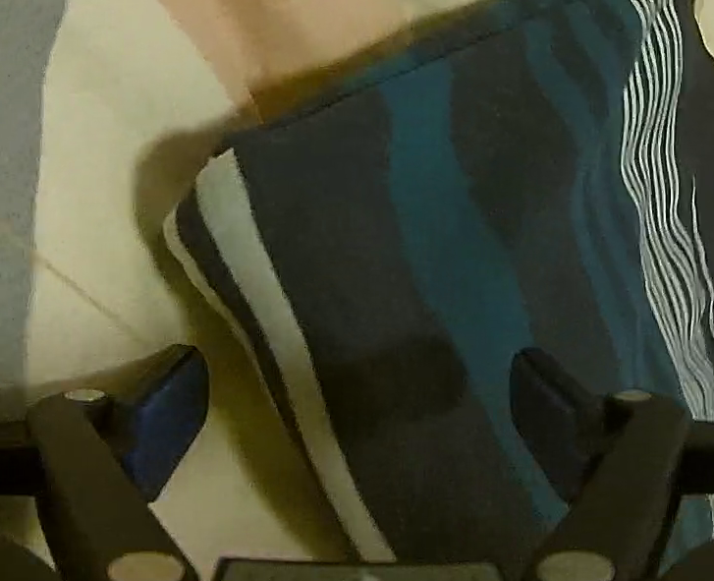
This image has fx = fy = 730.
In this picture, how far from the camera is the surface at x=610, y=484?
Close to 7.8 cm.
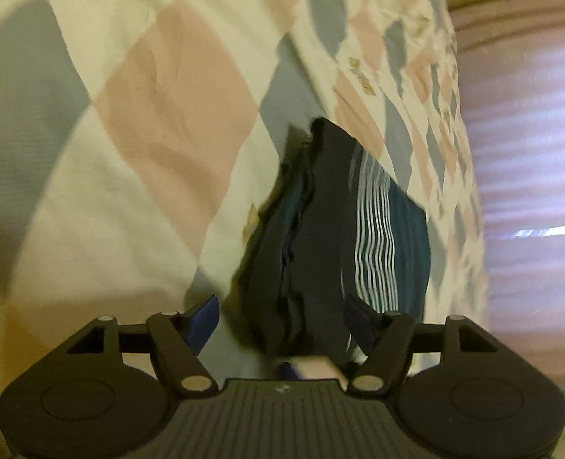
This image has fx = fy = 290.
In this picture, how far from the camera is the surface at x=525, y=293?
Close to 135.5 cm.
